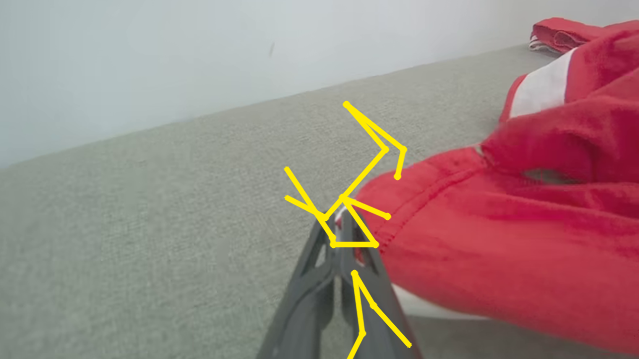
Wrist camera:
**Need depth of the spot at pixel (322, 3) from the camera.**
about 0.477 m

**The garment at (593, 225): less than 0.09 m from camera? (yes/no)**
no

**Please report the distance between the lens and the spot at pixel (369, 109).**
about 0.302 m

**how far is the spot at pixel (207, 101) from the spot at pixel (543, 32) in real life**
about 0.427 m

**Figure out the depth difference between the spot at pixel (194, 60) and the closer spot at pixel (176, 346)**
about 0.314 m

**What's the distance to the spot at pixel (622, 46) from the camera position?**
about 0.198 m

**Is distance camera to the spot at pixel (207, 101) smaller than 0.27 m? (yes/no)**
no

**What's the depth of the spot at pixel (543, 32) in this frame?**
about 0.427 m

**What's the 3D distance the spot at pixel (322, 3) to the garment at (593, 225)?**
about 0.430 m

